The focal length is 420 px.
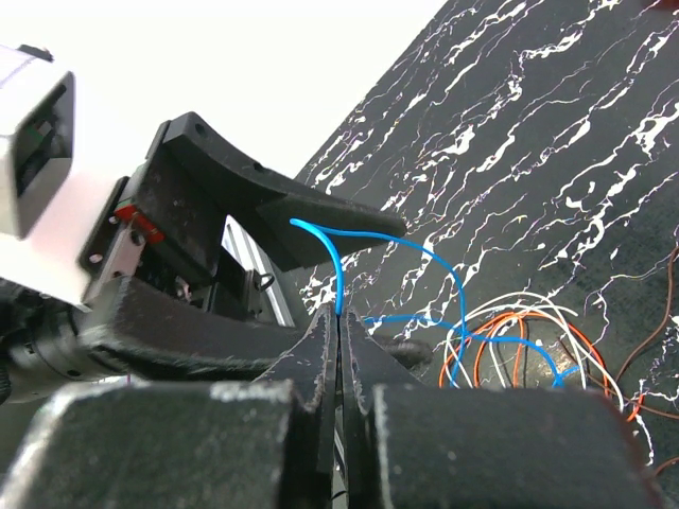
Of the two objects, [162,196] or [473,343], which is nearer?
[162,196]

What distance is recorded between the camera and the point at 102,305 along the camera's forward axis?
126mm

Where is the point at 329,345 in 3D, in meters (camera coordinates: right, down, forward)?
(-0.004, 0.022, 0.107)

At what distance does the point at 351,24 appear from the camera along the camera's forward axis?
0.653 meters

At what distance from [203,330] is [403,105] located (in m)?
0.534

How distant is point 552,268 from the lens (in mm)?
368

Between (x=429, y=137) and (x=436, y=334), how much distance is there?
26.1cm

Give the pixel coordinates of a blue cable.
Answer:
[430, 253]

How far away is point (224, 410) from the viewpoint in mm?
36

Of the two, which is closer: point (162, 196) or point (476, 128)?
point (162, 196)

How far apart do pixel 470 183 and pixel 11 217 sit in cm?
42.3

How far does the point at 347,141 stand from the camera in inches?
25.53

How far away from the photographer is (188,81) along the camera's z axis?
2.044 feet

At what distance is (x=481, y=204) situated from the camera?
443 mm

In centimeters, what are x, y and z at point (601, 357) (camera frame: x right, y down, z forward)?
(19.7, 7.6, 31.4)

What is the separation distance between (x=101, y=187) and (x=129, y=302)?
0.058 m

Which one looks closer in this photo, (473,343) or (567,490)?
(567,490)

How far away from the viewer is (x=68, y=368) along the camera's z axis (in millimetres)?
182
